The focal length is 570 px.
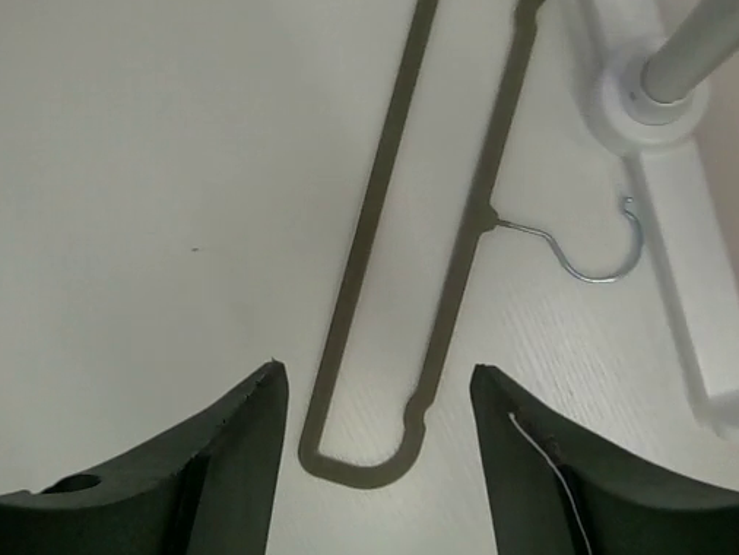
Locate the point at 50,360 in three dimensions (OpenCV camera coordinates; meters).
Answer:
(-0.199, 0.052, 0.357)

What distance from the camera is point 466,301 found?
319mm

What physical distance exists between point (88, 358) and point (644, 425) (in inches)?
13.00

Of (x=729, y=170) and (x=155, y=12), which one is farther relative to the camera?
(x=155, y=12)

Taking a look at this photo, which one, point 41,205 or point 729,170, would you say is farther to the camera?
point 41,205

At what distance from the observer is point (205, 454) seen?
3.44 inches

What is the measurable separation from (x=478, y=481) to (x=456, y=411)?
0.042 m

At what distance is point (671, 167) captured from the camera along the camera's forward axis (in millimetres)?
284

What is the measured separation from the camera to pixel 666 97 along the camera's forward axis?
265 mm

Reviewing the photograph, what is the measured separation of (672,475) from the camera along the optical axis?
0.259 ft

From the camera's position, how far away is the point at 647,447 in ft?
0.993

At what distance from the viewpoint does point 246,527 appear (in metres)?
0.107

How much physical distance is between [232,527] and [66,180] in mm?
321

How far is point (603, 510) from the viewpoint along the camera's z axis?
0.205ft

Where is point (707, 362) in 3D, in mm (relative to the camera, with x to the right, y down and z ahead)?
(174, 44, 283)

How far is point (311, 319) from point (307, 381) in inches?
1.45

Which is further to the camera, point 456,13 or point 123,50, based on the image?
point 123,50
